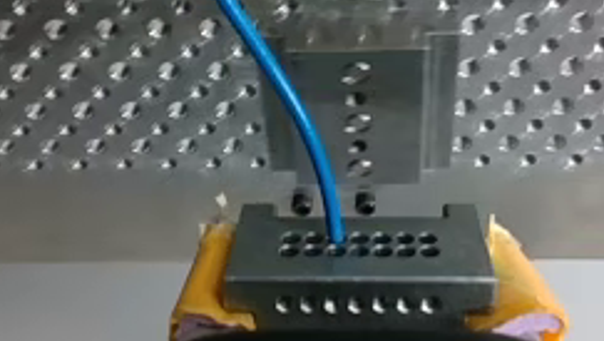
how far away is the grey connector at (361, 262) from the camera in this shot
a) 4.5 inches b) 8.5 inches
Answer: a)
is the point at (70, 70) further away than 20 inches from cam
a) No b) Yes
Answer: a)
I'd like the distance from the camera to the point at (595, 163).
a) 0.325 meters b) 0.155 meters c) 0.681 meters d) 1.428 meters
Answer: a)
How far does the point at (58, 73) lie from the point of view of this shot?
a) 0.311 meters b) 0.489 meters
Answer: a)
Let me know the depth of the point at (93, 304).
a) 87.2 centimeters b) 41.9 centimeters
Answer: b)
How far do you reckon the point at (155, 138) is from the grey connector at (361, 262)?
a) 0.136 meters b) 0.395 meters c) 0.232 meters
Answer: c)
